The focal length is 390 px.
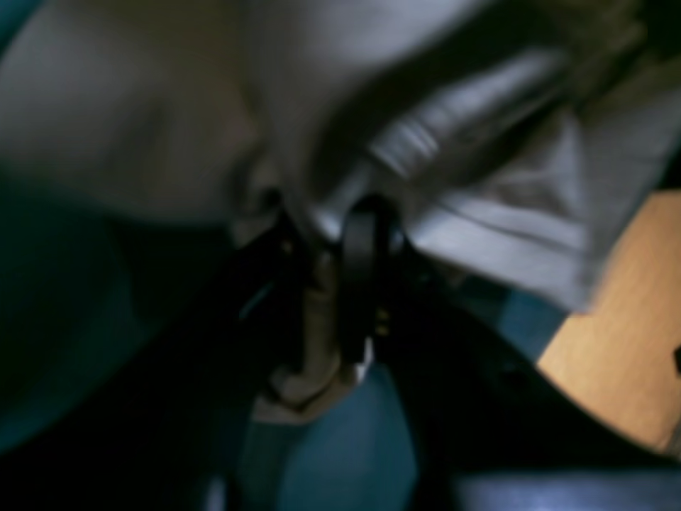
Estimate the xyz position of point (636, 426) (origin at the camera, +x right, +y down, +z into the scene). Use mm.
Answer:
(1026, 592, 1321)

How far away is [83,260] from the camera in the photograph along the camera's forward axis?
11.6 centimetres

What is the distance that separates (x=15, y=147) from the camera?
0.354 feet

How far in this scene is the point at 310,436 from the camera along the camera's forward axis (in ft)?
0.48

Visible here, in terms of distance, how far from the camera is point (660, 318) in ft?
4.36

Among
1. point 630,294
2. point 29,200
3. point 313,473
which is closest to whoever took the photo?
point 29,200

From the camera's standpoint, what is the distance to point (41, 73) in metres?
0.11

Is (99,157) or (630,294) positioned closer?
(99,157)

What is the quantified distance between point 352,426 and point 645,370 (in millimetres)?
1601

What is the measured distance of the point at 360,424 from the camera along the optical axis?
152 millimetres

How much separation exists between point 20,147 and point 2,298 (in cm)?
4.4

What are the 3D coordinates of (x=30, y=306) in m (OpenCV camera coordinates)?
(-0.092, 0.015, 0.112)

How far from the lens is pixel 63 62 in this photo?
4.35 inches

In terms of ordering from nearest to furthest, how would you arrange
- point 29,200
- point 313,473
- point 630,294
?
point 29,200
point 313,473
point 630,294

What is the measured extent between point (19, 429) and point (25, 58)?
0.355 ft

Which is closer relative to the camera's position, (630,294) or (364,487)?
(364,487)

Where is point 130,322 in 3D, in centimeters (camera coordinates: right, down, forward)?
(-6.7, 2.1, 12.2)

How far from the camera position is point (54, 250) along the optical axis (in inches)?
4.45

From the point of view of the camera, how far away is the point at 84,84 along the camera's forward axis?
0.11 meters

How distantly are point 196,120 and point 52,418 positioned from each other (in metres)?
0.10

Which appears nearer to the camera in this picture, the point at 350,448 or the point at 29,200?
the point at 29,200

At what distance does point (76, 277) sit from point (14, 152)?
39mm
